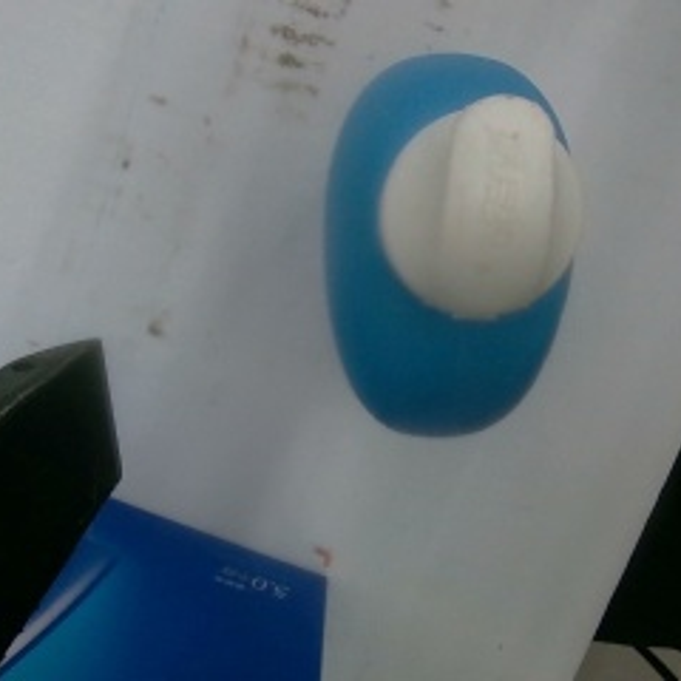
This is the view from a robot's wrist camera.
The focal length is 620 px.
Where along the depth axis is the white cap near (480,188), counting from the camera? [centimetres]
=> Roughly 9 centimetres from the viewpoint.
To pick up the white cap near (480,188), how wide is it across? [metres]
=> About 0.03 metres.
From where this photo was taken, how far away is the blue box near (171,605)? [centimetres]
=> Around 23 centimetres.
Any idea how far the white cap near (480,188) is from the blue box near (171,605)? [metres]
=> The distance is about 0.21 metres.
